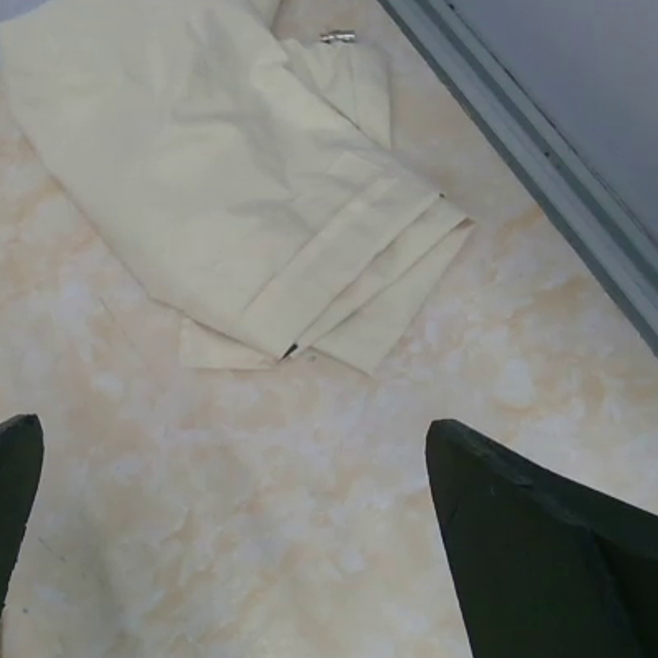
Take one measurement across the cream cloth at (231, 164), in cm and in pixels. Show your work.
Real size ≈ 21.9 cm
Opposite edges: (114, 247), (379, 61)
Size in pixels = sqrt((379 - 114)^2 + (247 - 61)^2) = 324 px
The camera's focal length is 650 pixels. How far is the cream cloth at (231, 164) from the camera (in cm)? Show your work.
Depth = focal length * real size / size in pixels = 650 * 21.9 / 324 = 43.9 cm
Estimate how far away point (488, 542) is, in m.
0.114
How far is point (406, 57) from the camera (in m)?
0.449
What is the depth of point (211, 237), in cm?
39.5
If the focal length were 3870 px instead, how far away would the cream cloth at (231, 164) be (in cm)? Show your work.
Depth = focal length * real size / size in pixels = 3870 * 21.9 / 324 = 261.6 cm
